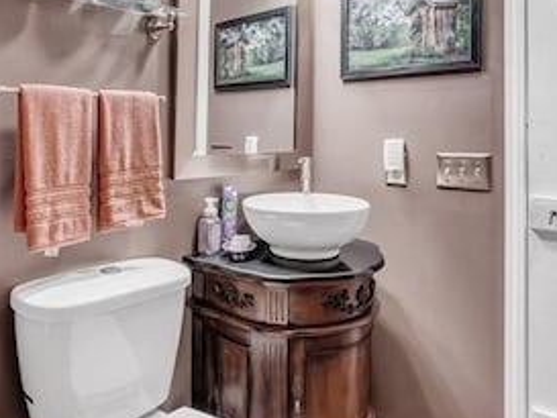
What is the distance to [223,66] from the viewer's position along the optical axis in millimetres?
1766

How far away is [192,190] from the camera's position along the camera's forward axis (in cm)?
174

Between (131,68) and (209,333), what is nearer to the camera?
(131,68)

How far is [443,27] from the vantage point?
1.79 metres

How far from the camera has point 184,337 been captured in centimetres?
180

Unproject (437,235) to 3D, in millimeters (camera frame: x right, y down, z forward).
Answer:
(571, 75, 1955)

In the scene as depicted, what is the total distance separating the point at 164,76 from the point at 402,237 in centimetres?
110

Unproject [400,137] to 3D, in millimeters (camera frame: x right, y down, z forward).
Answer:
(460, -292, 1963)

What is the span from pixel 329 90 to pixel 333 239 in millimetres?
795

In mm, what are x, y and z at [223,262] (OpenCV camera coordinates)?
(-192, 160, 1683)

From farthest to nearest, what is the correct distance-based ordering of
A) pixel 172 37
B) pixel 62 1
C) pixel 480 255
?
pixel 480 255 → pixel 172 37 → pixel 62 1

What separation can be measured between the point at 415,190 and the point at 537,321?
1.82 ft

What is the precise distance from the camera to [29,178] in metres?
1.15

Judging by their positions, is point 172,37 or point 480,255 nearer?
point 172,37

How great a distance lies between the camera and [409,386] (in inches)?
83.6

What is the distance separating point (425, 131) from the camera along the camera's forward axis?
191 centimetres

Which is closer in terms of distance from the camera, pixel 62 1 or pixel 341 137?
pixel 62 1

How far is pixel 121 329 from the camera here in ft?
4.24

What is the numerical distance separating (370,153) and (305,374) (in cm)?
89

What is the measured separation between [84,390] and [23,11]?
0.97 meters

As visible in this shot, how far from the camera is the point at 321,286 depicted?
5.18 ft

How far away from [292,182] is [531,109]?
0.93 meters

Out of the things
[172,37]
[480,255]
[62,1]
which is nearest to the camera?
[62,1]
